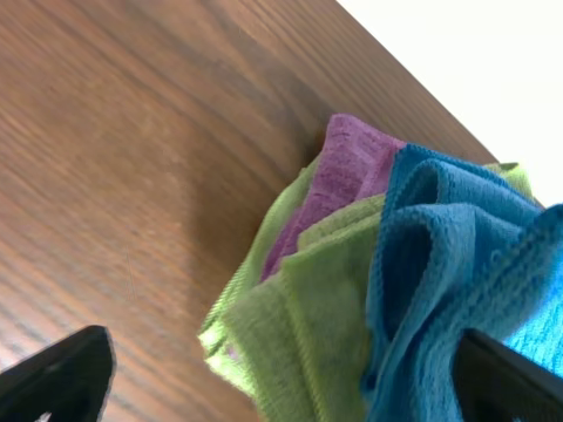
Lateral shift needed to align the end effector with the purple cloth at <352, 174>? 4.3 cm to the right
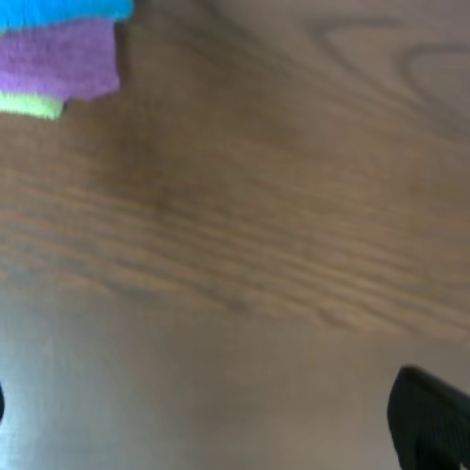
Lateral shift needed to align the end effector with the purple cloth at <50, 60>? 8.3 cm to the left
